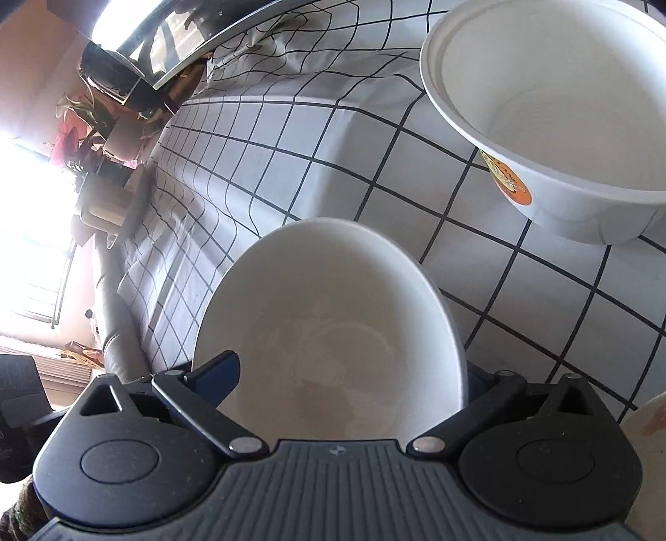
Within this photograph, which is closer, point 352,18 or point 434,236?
point 434,236

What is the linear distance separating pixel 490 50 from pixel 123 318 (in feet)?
1.729

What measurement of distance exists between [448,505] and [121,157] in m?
1.042

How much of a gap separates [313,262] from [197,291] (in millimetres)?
216

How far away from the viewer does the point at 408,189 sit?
0.579 ft

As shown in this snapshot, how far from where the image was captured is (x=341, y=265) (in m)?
0.138

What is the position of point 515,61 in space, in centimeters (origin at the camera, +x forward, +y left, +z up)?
(12.4, -10.2, 12.5)

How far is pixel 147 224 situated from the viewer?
1.563 ft

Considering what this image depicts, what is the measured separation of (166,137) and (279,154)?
38.0cm

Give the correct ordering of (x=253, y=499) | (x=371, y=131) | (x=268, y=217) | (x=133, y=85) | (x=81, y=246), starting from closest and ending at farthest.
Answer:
(x=253, y=499) → (x=371, y=131) → (x=268, y=217) → (x=133, y=85) → (x=81, y=246)

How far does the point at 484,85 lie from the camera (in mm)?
129

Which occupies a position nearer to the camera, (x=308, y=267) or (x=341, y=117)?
(x=308, y=267)

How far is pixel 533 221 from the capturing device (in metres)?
0.140

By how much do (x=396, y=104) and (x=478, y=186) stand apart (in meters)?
0.070

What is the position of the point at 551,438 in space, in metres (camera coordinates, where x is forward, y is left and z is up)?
(0.050, -0.048, -0.035)

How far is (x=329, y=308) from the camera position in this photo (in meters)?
0.155

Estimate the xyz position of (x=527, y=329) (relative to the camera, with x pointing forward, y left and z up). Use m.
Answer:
(0.131, -0.093, -0.025)

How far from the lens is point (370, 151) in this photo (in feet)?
0.572

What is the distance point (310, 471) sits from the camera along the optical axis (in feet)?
0.164

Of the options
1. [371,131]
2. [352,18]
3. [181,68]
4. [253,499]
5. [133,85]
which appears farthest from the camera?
[133,85]

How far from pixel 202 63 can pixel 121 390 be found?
914mm

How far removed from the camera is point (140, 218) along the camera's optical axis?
503 mm
